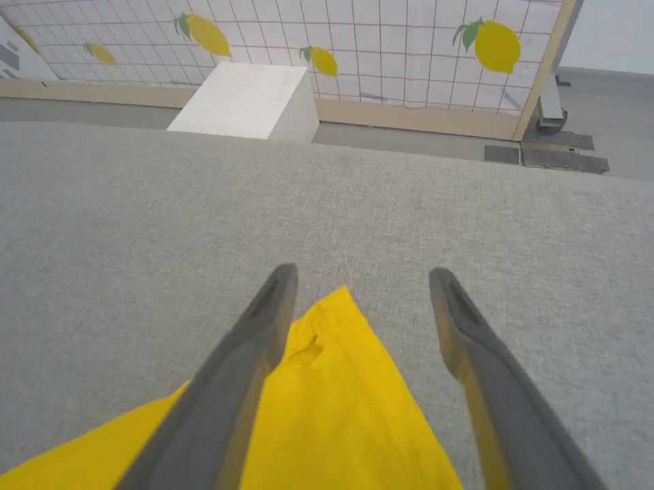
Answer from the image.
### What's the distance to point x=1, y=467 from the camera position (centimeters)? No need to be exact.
~17 centimeters

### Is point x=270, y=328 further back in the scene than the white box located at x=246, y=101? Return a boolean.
False

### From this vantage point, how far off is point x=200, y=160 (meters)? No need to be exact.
~0.29 meters

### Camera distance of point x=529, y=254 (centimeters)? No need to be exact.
~19 centimeters

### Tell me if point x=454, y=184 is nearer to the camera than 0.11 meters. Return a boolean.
False

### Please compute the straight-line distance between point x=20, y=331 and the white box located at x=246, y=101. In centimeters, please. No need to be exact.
~60 centimeters

